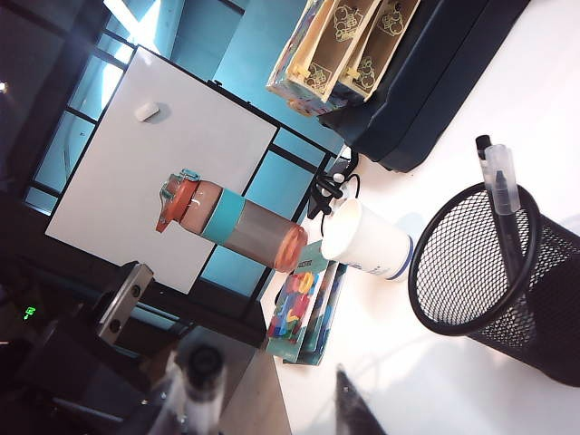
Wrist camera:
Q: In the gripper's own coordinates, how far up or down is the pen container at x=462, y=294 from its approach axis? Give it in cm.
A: Move 9.4 cm down.
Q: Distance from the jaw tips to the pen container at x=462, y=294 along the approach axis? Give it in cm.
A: Roughly 13.4 cm ahead of the tips.
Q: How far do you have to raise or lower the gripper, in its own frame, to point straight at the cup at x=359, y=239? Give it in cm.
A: You'd move 15.0 cm down.
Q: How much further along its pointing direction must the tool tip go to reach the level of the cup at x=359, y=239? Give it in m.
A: Something like 0.273 m.
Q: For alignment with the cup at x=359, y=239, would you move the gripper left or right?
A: Right, as far as I can tell.
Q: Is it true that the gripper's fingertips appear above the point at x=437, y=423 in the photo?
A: Yes.
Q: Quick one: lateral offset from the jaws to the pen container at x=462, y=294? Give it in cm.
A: 11.0 cm right.
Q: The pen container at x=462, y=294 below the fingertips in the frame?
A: No.
